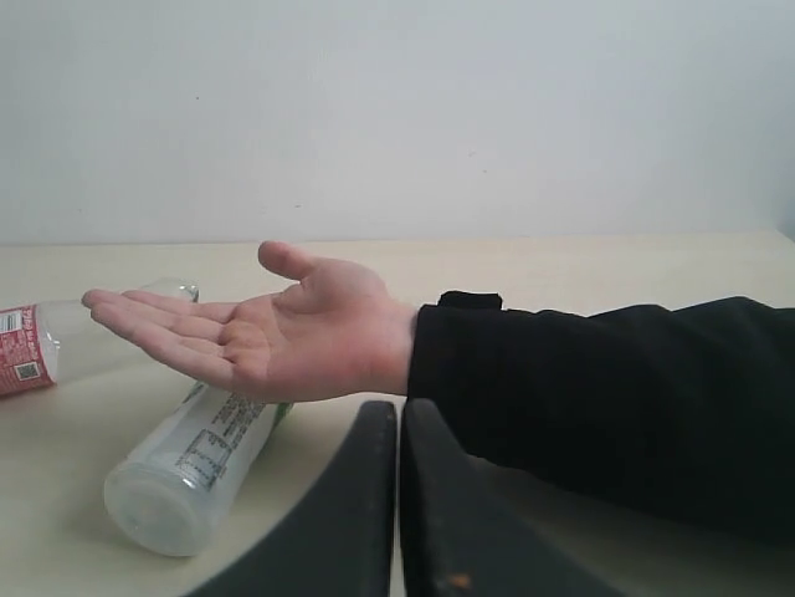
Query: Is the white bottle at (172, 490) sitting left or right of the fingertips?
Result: left
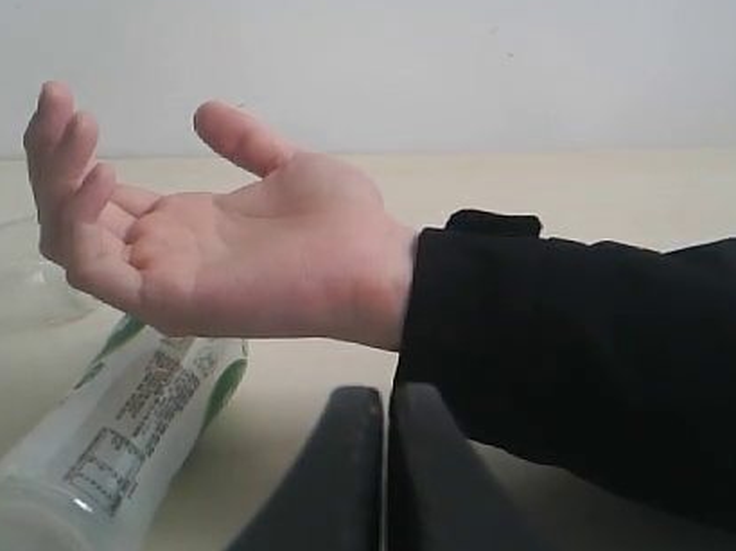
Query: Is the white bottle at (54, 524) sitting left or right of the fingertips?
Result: left
